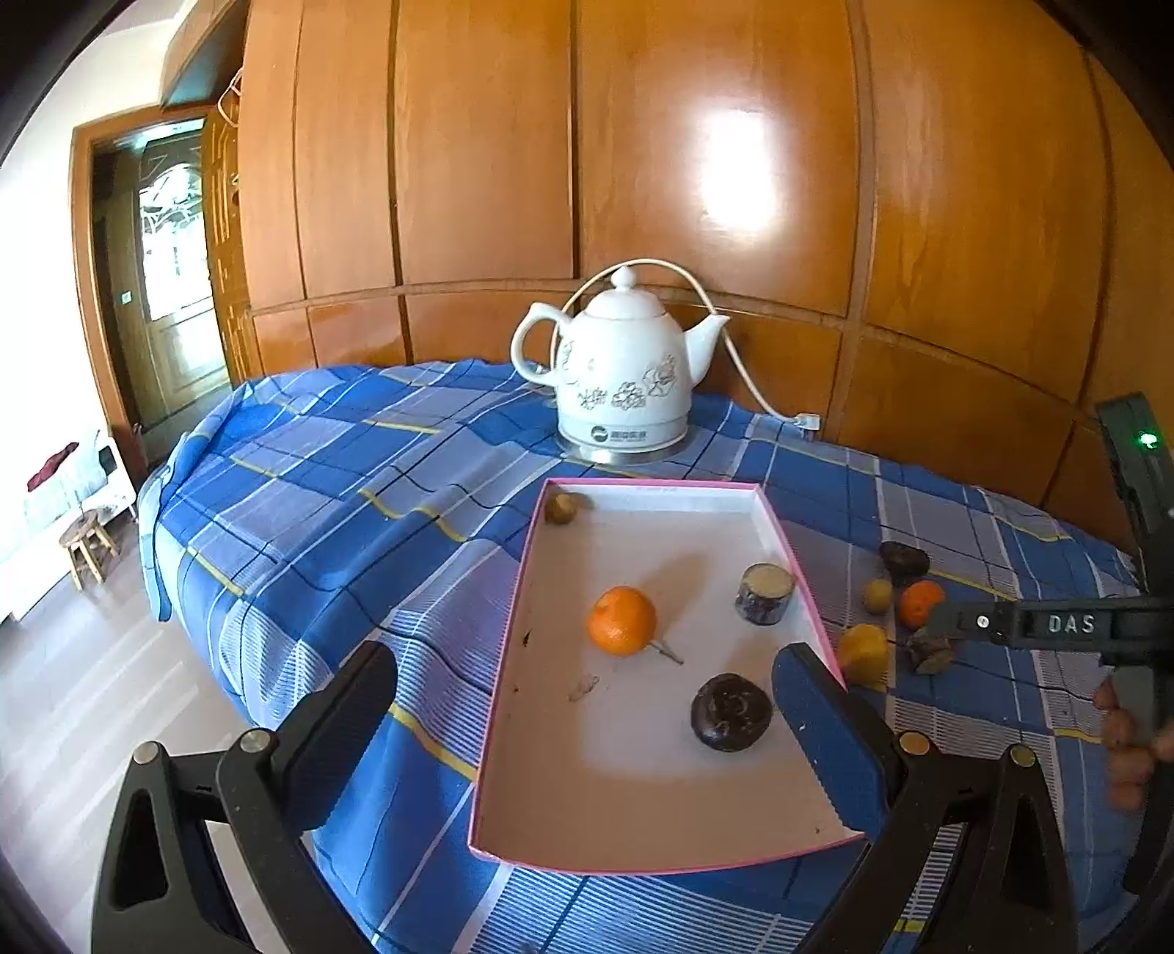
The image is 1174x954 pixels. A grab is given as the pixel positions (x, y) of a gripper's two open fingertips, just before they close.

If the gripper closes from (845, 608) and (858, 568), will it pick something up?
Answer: No

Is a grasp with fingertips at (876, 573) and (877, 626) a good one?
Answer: Yes

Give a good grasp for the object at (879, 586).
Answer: [[876, 572], [877, 627]]

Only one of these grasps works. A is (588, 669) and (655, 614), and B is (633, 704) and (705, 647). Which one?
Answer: A

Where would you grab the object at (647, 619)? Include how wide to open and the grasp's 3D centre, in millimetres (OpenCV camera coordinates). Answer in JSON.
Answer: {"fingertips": [[572, 635], [671, 641]], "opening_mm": 63, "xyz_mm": [24, 79, 273]}

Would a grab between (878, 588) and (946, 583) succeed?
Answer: No

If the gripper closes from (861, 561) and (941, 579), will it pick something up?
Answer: Yes

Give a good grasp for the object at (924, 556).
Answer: [[865, 564], [934, 564]]

